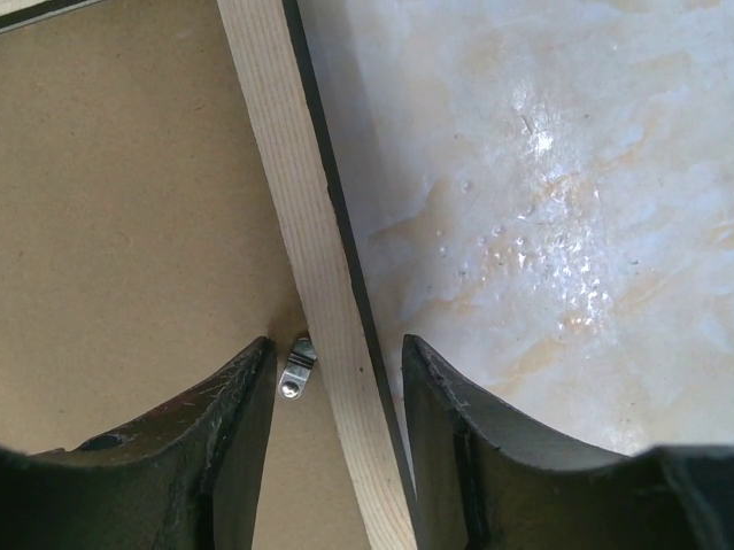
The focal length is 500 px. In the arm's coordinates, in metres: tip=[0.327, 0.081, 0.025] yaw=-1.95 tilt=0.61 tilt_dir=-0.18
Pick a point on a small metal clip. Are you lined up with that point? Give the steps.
Small metal clip: pixel (302, 357)
Spot straight below the gripper: (338, 346)
Offset right in the picture ≈ -0.012 m
Offset up in the picture ≈ -0.006 m
Picture right, in the arm's axes = (cos(yaw), sin(yaw)) = (cos(-1.95), sin(-1.95)) = (-0.370, -0.929)
Picture up, in the arm's axes = (-sin(yaw), cos(yaw)) = (0.929, -0.370)
Move = offset right · picture right + offset up · picture up = -0.012 · (-0.370, -0.929) + (-0.006) · (0.929, -0.370) = (-0.001, 0.013) m
Goal = tip + move = (0.327, 0.081) + (-0.001, 0.013) = (0.326, 0.094) m
Length of the move = √((-0.001)² + 0.013²) = 0.013 m
Lined up (within 0.02 m)? 0.013 < 0.02, so yes
